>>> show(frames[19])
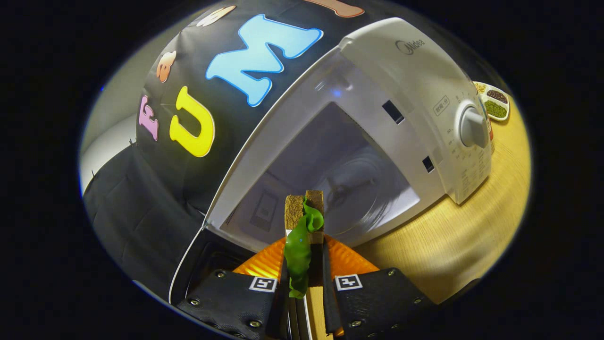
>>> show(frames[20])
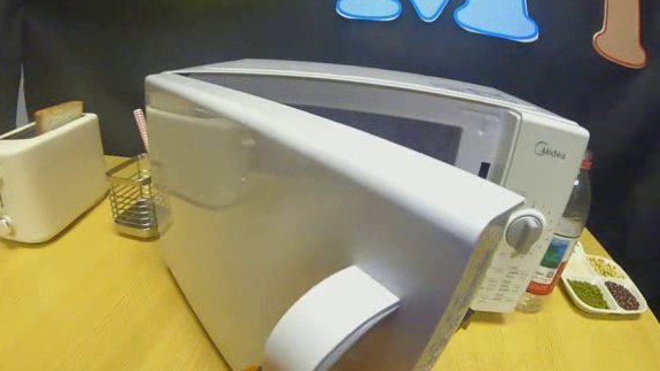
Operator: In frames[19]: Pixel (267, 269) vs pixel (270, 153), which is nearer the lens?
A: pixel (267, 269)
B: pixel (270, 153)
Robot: A
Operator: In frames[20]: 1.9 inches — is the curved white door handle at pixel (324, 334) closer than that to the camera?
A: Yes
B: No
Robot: B
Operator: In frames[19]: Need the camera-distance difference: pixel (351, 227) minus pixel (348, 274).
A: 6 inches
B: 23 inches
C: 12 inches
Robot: A
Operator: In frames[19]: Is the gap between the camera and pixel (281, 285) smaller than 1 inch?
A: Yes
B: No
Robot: B
